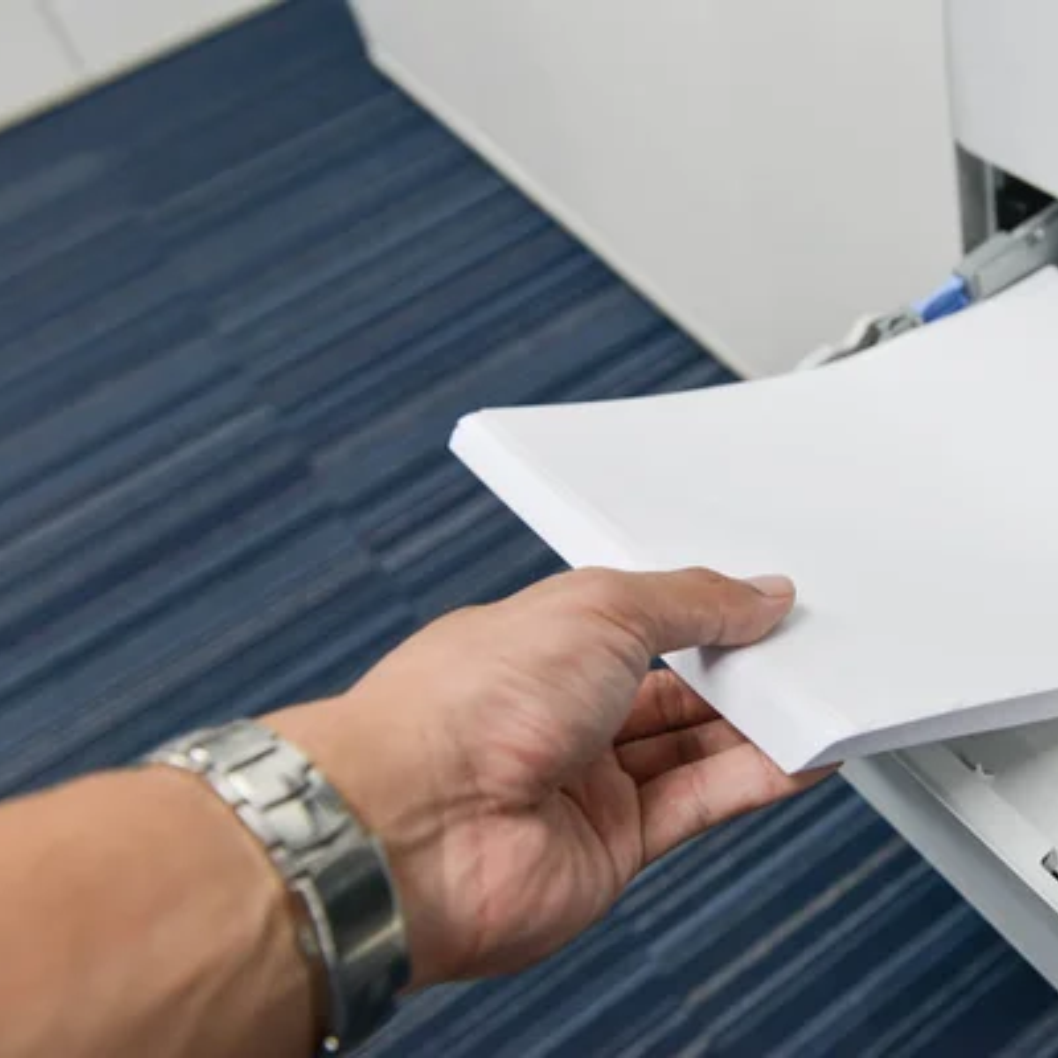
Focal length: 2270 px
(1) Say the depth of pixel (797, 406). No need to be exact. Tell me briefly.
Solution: The z-distance from the camera to pixel (797, 406) is 56 centimetres.
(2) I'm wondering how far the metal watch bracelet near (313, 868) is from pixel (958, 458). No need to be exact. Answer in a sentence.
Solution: The direct distance between pixel (958, 458) and the metal watch bracelet near (313, 868) works out to 18 centimetres.
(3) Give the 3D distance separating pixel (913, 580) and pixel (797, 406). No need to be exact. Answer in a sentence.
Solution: A string stretched from pixel (913, 580) to pixel (797, 406) would measure 7 centimetres.
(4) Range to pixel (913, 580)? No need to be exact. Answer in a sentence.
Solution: Relative to the camera, pixel (913, 580) sits at a depth of 51 centimetres.
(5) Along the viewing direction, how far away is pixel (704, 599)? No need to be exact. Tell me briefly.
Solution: The camera depth at pixel (704, 599) is 48 centimetres.
